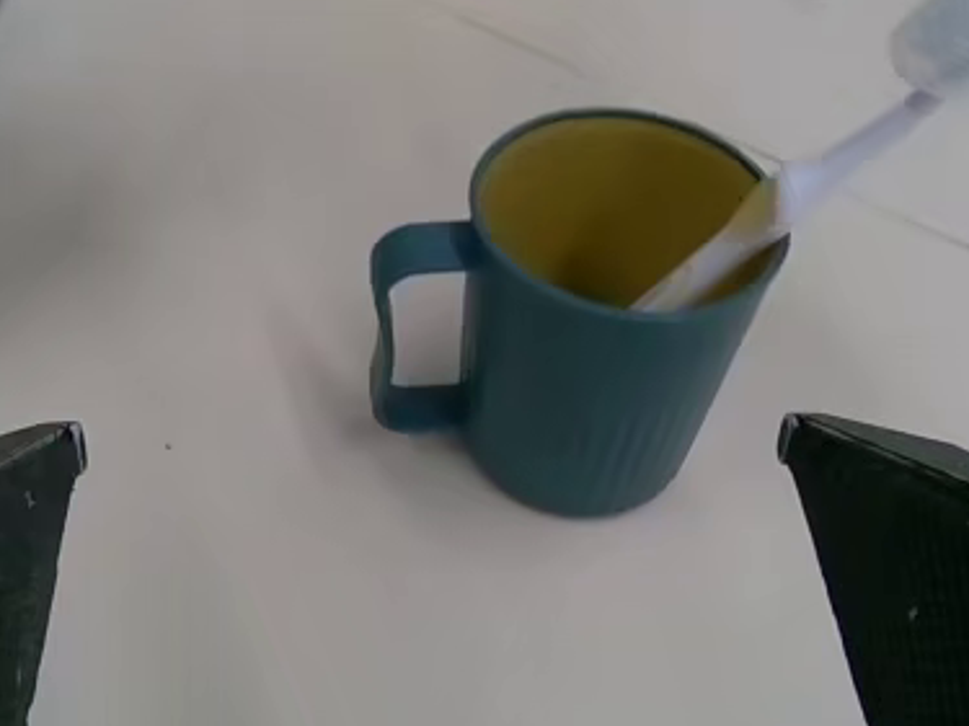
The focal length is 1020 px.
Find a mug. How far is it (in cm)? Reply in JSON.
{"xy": [582, 394], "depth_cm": 25.6}
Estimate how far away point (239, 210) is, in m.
0.39
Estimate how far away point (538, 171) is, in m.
0.28
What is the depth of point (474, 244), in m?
0.25
